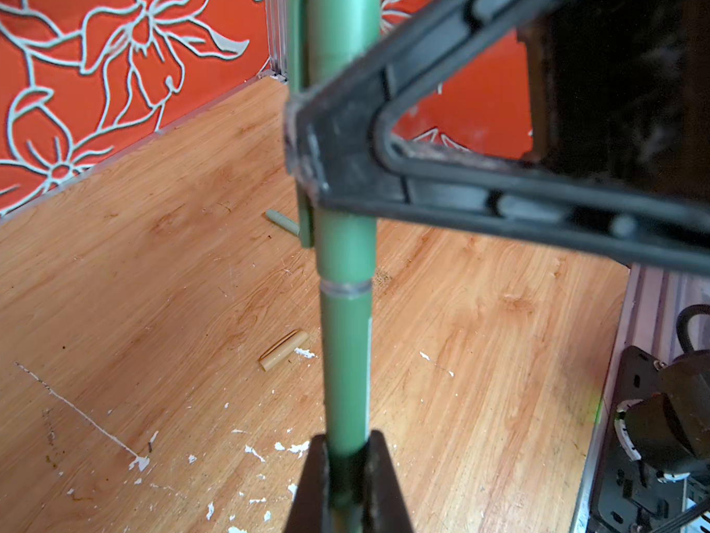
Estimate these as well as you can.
Please report the distance between the lens and the dark green pen @ <344, 374>.
Options: 4.5 centimeters | 7.6 centimeters
Answer:
7.6 centimeters
Please report the distance between the lens and the matching green pen cap @ <342, 34>.
Options: 5.5 centimeters | 2.1 centimeters | 3.4 centimeters
Answer:
5.5 centimeters
Please report the distance between the lens and the point at <13, 511>.
Options: 15.0 centimeters | 28.7 centimeters | 4.1 centimeters | 7.8 centimeters
Answer:
28.7 centimeters
